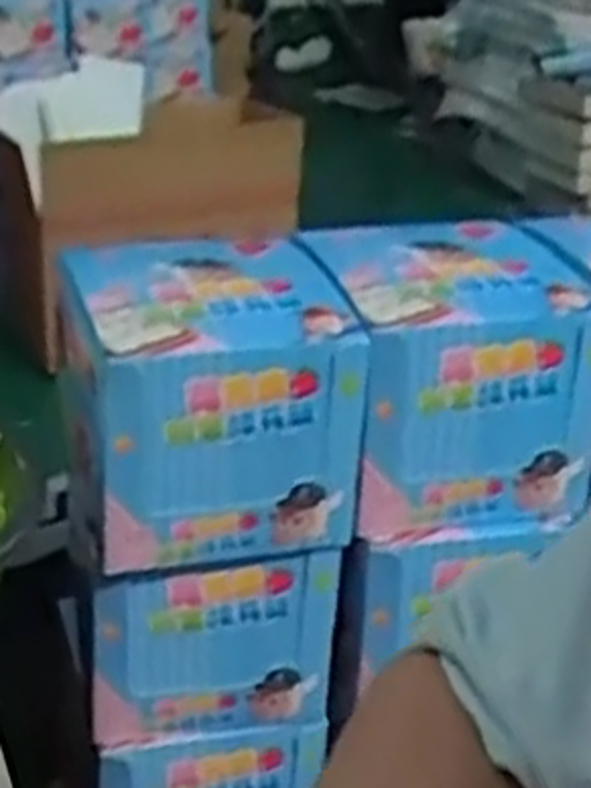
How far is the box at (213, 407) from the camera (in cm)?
77.8
